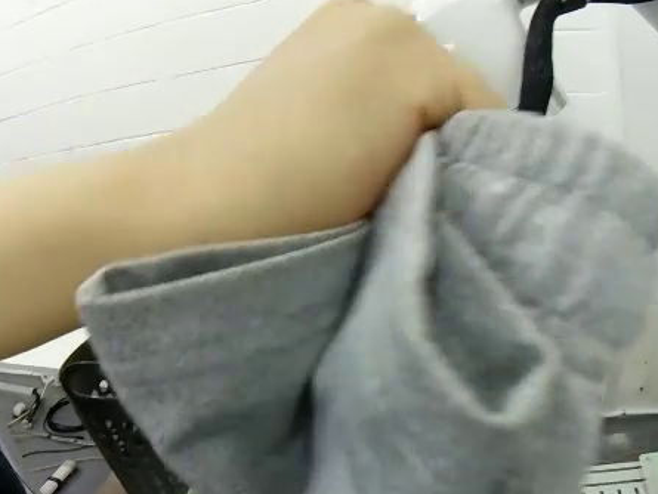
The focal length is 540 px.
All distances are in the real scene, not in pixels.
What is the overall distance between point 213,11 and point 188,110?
345mm

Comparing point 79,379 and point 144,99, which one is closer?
point 79,379

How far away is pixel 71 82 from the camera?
175.5 centimetres

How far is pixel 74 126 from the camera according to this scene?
180.8 cm

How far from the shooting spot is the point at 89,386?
54.2 centimetres

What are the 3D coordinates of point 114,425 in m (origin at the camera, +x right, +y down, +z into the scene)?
(-0.205, 0.172, 0.468)

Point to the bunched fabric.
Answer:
(413, 407)

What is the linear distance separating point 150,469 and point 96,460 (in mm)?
1787

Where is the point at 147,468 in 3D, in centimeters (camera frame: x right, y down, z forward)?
(-18.5, 22.7, 49.6)

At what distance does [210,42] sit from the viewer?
1637 millimetres

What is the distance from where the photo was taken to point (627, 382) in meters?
1.657

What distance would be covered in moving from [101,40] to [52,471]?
1.734 metres

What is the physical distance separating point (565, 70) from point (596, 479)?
45.85 inches

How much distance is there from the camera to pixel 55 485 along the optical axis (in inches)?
71.11

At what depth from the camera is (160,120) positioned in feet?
5.730

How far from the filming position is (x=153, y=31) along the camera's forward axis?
1651 mm

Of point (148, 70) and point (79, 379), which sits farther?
point (148, 70)

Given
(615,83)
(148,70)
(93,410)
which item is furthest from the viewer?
(148,70)
